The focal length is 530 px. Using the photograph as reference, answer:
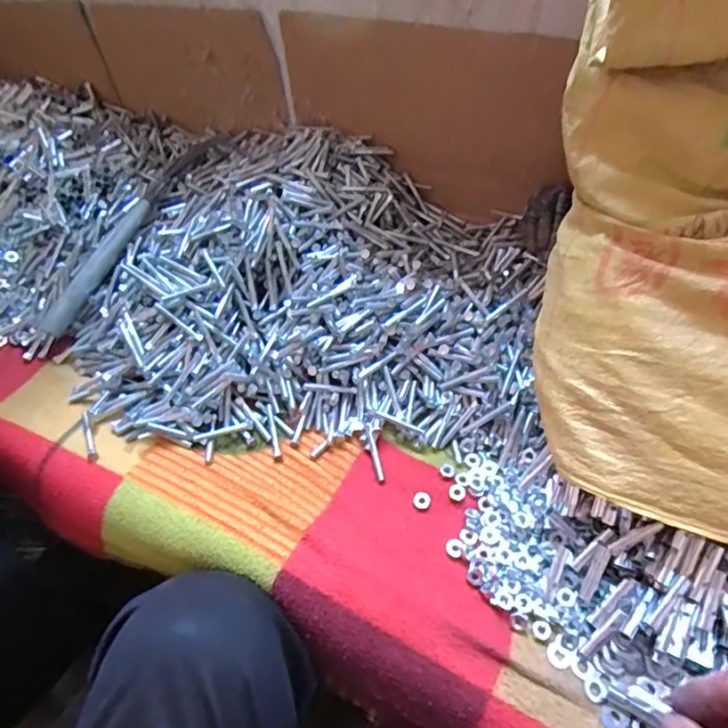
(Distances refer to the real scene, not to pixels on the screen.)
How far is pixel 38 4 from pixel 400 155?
0.532m

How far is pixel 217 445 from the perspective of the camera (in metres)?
0.522

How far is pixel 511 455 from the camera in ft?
1.624

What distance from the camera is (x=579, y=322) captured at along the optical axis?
418mm

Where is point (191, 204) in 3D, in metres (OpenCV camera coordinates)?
(-0.201, -0.186, 0.619)

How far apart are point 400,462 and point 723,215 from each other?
32.1cm

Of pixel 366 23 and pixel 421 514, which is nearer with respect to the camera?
pixel 421 514

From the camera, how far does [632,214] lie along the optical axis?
393mm

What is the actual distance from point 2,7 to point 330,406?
71.4 cm

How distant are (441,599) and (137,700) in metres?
0.223

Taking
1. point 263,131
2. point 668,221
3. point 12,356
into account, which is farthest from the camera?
point 263,131

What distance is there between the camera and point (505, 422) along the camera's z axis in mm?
506

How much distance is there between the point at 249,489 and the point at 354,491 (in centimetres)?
9.6

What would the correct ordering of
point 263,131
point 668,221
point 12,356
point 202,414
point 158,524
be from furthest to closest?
point 263,131 → point 12,356 → point 202,414 → point 158,524 → point 668,221

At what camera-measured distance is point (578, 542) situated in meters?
0.435

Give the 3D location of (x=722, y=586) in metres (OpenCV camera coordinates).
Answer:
(0.262, 0.162, 0.388)

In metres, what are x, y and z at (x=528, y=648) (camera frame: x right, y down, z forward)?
(0.124, 0.215, 0.401)

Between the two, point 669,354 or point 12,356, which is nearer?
point 669,354

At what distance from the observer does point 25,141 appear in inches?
26.99

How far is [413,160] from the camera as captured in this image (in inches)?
25.18

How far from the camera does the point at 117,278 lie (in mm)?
590

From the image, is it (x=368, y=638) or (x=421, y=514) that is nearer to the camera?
(x=368, y=638)

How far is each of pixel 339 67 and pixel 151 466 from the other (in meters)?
0.477
